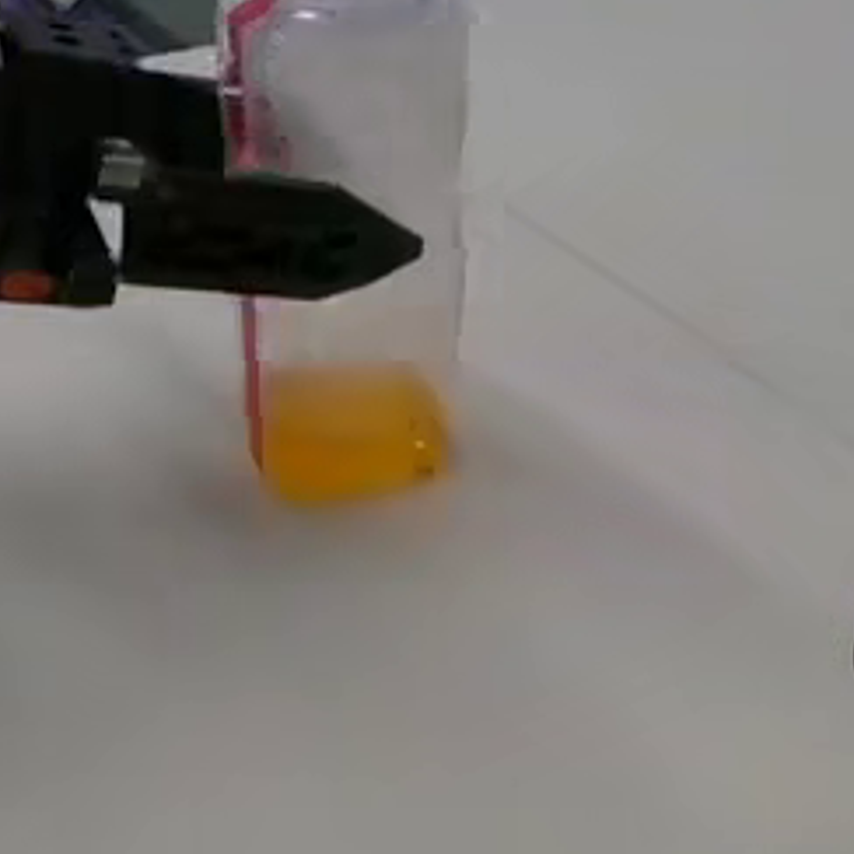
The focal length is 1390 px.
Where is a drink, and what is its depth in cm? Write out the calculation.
Location: (337, 432)
Edge pixels: (253, 434), (446, 434)
Size in the image = 446 − 253 = 193 px
True size ≈ 5.6 cm
Depth = focal length × true size ÷ size in the image = 1390 × 5.6 ÷ 193 = 40.3 cm
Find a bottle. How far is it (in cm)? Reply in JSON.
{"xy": [344, 47], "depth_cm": 32.4}
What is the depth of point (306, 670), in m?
0.336
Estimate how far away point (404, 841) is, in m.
0.295
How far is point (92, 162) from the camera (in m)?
0.324
